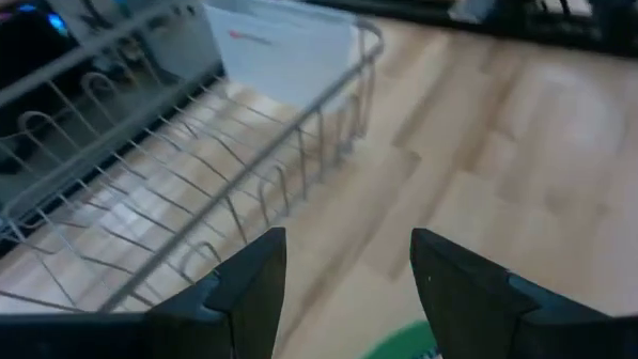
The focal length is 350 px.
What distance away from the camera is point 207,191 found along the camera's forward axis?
0.42 meters

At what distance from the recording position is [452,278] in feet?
0.26

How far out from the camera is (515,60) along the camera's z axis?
0.50 meters

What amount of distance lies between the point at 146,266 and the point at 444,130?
36.3 cm

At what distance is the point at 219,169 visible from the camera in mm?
443

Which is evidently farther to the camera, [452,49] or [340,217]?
[452,49]

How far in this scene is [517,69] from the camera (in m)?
0.49

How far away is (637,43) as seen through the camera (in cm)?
45.3

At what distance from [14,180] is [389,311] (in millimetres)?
2282

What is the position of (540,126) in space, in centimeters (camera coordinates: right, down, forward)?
(26.6, -6.4, 41.5)

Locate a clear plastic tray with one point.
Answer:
(283, 50)

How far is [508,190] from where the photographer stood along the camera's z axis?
36.5cm

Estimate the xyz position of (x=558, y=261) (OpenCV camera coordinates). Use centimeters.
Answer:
(21.7, 7.4, 31.0)

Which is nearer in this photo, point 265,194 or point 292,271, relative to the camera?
point 292,271

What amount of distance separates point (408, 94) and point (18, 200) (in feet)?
1.67

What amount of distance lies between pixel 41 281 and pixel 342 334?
1.100 ft

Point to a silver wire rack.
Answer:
(134, 178)

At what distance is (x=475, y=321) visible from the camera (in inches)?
2.77
